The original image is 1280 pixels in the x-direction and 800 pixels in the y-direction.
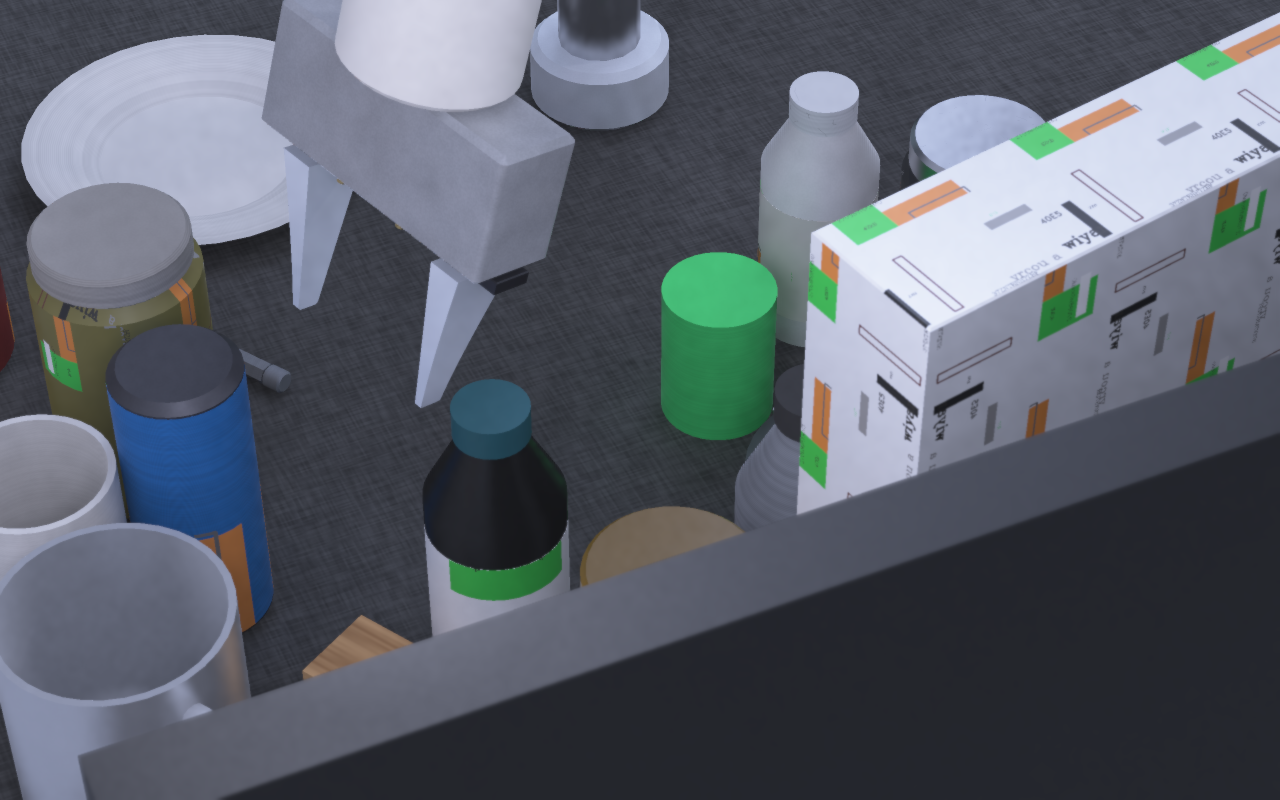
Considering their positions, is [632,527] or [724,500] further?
[724,500]

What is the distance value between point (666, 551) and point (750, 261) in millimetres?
275

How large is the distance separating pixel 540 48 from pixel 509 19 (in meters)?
0.382

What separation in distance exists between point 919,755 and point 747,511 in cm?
46.3

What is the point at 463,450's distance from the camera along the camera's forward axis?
3.441 ft

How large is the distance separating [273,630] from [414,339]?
186mm

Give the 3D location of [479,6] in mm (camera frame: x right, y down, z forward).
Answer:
(-57, -140, 1010)

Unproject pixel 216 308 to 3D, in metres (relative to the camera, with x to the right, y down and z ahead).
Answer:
(-0.196, -0.042, 1.312)

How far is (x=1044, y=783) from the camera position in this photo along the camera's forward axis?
2.022 ft

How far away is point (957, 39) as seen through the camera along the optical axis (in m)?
1.467

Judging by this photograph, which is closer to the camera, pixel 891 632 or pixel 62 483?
pixel 891 632

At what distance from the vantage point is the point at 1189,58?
950 millimetres

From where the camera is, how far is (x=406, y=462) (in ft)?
4.057

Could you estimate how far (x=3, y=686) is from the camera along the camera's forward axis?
101.9cm

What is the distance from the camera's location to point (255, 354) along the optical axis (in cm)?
128.8

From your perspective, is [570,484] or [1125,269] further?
[570,484]

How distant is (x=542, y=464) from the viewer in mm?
1065
